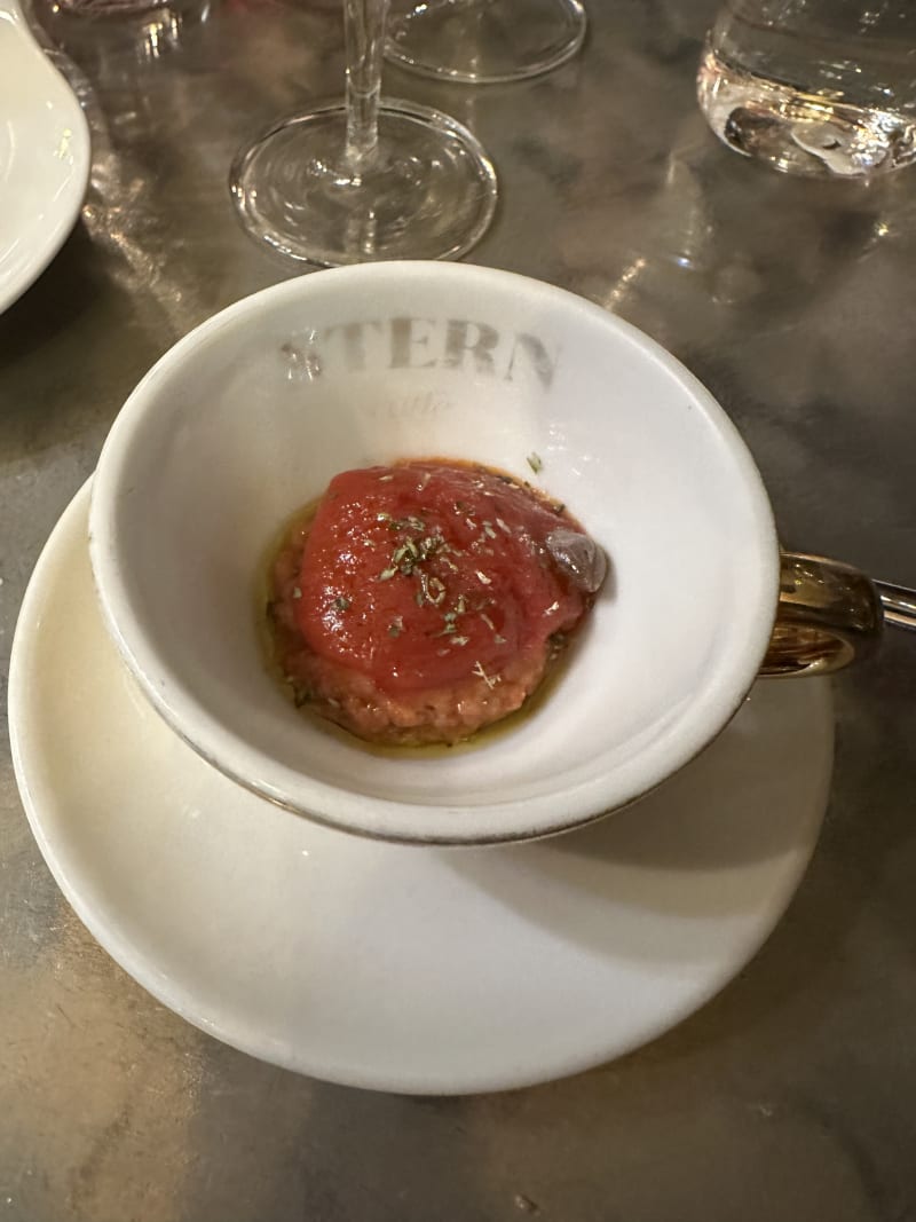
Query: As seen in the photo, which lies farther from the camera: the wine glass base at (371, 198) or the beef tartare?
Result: The wine glass base is the farther one.
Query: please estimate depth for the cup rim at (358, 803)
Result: Maybe 19.9 centimeters.
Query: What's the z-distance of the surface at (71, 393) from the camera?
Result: Estimated at 33.1 centimeters.
